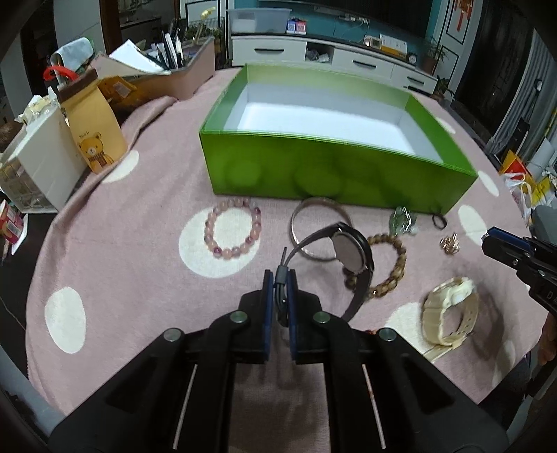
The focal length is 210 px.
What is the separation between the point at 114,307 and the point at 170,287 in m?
0.061

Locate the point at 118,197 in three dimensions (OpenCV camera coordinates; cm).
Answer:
(-18.4, -2.7, 19.5)

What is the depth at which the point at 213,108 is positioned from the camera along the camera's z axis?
0.554 feet

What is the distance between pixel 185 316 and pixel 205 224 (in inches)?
3.24

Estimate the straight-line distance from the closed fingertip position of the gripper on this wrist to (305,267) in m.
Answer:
0.044

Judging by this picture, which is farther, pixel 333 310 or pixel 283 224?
pixel 283 224

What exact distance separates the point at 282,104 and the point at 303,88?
44mm

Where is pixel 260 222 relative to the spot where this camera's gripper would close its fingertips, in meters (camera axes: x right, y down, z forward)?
(-0.015, -0.033, 0.057)

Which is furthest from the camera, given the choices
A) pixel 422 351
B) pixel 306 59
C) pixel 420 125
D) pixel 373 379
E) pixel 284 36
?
pixel 306 59

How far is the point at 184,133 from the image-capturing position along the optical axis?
0.263m

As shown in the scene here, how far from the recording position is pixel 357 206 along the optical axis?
207mm

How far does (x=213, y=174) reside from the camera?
180 millimetres

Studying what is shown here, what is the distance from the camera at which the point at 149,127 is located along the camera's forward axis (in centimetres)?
27.4

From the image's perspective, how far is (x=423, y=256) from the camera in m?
0.179

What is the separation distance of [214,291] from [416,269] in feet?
0.598

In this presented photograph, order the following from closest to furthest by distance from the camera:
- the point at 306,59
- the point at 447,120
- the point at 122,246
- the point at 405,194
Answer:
the point at 122,246
the point at 405,194
the point at 447,120
the point at 306,59

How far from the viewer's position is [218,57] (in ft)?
4.628

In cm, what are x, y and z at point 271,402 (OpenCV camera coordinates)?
(-0.5, 12.5, 10.8)

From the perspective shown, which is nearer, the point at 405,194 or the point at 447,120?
the point at 405,194

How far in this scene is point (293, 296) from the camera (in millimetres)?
92

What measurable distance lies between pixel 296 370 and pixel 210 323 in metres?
0.071

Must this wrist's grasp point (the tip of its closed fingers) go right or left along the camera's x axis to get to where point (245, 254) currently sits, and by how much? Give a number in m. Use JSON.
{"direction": "left", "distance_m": 0.027}

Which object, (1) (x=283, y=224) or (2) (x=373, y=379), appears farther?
(1) (x=283, y=224)

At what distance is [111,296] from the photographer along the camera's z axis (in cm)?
13.6

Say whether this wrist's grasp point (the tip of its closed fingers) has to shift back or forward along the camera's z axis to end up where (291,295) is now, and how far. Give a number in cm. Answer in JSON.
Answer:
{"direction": "back", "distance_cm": 3.7}

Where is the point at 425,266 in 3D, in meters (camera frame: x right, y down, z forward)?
(0.146, 0.045, 0.173)

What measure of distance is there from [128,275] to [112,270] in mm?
20
